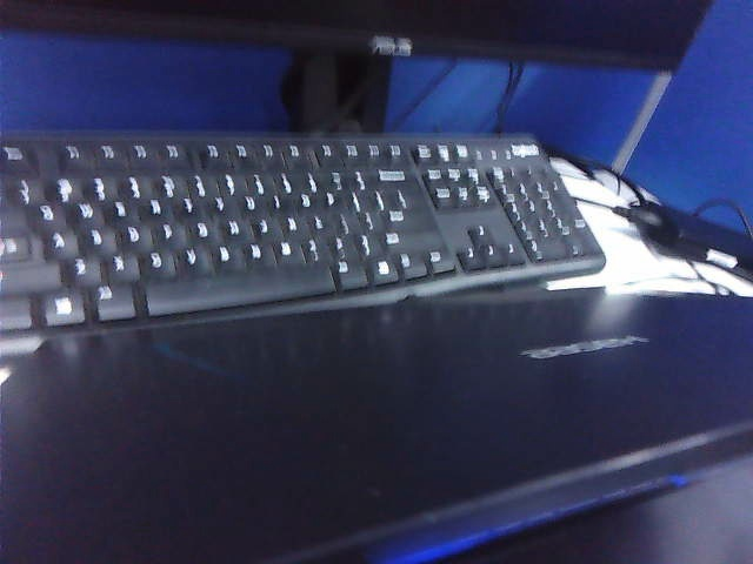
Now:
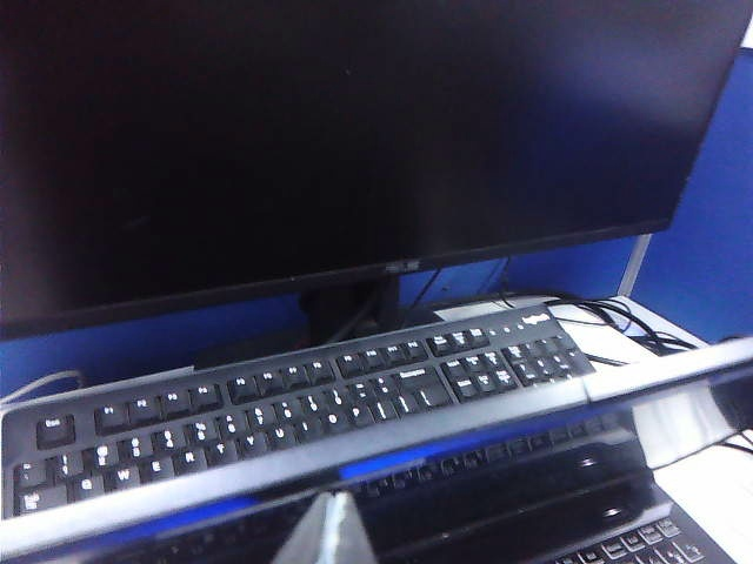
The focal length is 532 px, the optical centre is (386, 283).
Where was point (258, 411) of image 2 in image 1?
[230, 183]
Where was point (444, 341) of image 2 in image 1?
[428, 155]
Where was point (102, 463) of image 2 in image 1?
[65, 199]
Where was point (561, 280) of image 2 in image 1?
[558, 141]
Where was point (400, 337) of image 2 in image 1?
[383, 138]
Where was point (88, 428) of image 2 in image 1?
[51, 166]
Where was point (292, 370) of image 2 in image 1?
[268, 152]
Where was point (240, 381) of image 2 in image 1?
[213, 153]
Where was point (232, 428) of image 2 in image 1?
[202, 193]
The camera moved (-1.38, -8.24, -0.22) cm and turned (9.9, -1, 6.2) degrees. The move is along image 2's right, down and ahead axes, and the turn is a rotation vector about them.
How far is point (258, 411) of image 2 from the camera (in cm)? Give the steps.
Same point in image 1: (230, 183)
Lens distortion: small
Corrected for the turn = (230, 183) rotated by (-9.9, 1, -6.2) degrees = (237, 293)
Disparity in y = 293 - 411 = -118 px
Pixels from centre = 293 - 283 = 10 px
Depth = (focal length · move down - pixels from centre · move ahead) / disparity = (532 · (-8.24) - 10 · (-0.22)) / (-118) = (-4383.68 - (-2.2)) / (-118) = -4381.48 / (-118) = 37.1 cm
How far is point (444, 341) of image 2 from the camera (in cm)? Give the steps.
Same point in image 1: (428, 155)
Lens distortion: small
Corrected for the turn = (428, 155) rotated by (-9.9, 1, -6.2) degrees = (427, 245)
Disparity in y = 245 - 341 = -96 px
Pixels from centre = 245 - 283 = -38 px
Depth = (focal length · move down - pixels from centre · move ahead) / disparity = (532 · (-8.24) - (-38) · (-0.22)) / (-96) = (-4383.68 - 8.36) / (-96) = -4392.04 / (-96) = 45.8 cm
